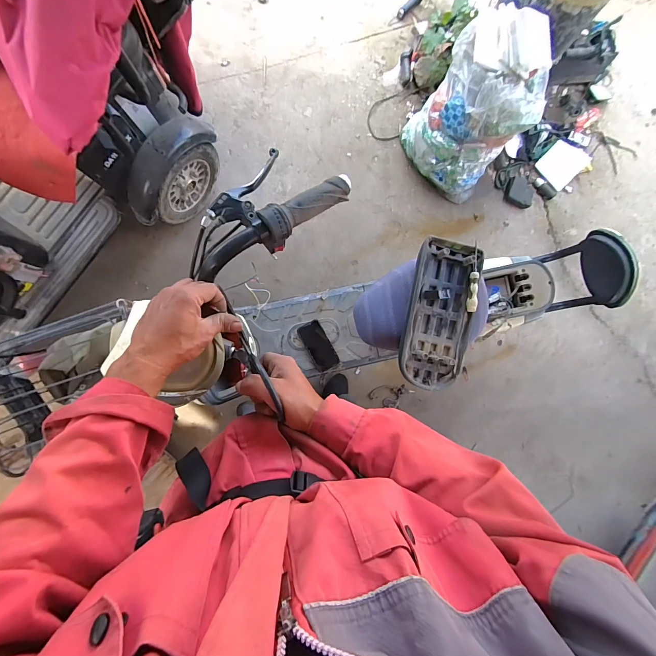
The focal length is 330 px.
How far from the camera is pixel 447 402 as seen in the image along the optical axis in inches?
50.99

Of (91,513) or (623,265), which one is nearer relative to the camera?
(91,513)

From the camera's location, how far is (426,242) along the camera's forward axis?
63.7cm

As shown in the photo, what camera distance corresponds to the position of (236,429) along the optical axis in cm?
41.1

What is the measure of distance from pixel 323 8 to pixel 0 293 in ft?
4.961

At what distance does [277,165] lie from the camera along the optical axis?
131.1 cm

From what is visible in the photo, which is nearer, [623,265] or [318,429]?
[318,429]

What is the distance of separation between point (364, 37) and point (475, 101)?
0.655 m

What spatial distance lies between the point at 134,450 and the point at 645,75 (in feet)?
6.400

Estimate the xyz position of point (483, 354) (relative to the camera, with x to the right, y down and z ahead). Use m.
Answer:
(0.617, 0.106, 1.292)

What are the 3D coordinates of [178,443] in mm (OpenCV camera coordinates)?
(-556, 431, 1216)

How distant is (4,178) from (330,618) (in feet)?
3.658

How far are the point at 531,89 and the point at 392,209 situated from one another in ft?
1.799

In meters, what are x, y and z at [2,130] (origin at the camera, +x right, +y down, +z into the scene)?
(-0.716, -0.435, 0.720)

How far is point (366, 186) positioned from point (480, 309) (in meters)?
0.861

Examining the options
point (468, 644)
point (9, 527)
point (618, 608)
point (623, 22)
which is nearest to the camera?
point (468, 644)

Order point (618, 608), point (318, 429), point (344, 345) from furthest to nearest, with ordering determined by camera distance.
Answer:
point (344, 345) > point (318, 429) > point (618, 608)

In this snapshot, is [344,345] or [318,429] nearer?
[318,429]

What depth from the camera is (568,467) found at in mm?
1205

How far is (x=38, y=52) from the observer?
544 millimetres

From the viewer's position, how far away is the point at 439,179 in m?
1.257

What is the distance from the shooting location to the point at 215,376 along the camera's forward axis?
0.464m

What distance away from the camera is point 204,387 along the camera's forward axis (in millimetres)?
453
